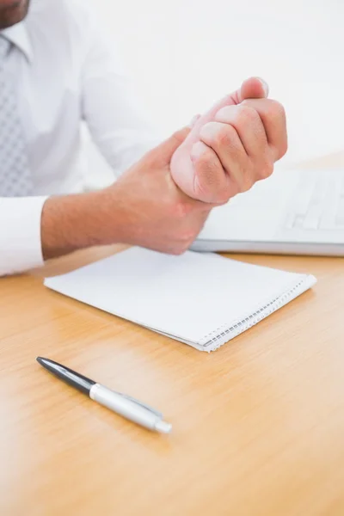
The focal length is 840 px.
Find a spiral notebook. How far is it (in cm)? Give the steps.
Pixel: (184, 293)
Edge pixels: (45, 283), (308, 288)
Size in the image = √((308 − 45)² + (288 − 283)²) = 263 px
Physical size ≈ 26.3 cm
Depth = focal length × physical size / size in the image = 840 × 26.3 / 263 = 84.0 cm
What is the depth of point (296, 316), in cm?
78.5
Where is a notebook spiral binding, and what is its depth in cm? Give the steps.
Pixel: (252, 318)
Edge pixels: (203, 347), (311, 278)
Size in the image = √((311 − 203)² + (347 − 278)²) = 128 px
Physical size ≈ 11.6 cm
Depth = focal length × physical size / size in the image = 840 × 11.6 / 128 = 76.1 cm
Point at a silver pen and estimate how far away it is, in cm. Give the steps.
Pixel: (110, 398)
Edge pixels: (36, 359), (170, 429)
Size in the image = √((170 − 36)² + (429 − 359)²) = 151 px
Physical size ≈ 11.9 cm
Depth = focal length × physical size / size in the image = 840 × 11.9 / 151 = 66.2 cm
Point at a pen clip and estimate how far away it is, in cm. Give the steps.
Pixel: (142, 405)
Edge pixels: (118, 392), (162, 416)
Size in the image = √((162 − 118)² + (416 − 392)²) = 50 px
Physical size ≈ 3.9 cm
Depth = focal length × physical size / size in the image = 840 × 3.9 / 50 = 65.5 cm
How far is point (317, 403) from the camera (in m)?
0.657
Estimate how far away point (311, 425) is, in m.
0.636
